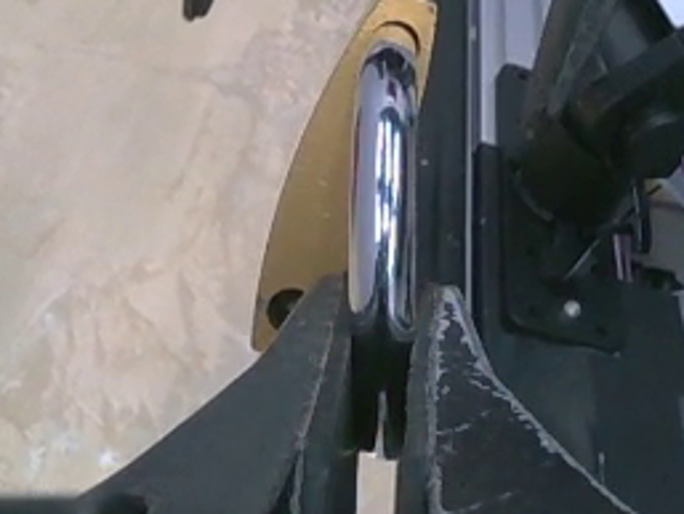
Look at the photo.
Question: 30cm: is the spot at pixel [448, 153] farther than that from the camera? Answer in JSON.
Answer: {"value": true}

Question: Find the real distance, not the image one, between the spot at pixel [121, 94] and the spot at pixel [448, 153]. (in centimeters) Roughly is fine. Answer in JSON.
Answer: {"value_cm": 19}

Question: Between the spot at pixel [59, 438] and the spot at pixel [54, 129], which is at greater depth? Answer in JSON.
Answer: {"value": "spot at pixel [54, 129]"}

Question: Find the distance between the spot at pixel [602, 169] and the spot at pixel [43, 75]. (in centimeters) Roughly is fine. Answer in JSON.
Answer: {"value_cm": 29}

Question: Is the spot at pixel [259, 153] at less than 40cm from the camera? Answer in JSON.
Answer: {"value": false}

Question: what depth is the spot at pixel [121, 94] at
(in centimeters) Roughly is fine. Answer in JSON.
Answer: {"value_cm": 54}

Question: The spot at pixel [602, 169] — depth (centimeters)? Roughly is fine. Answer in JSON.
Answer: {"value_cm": 53}

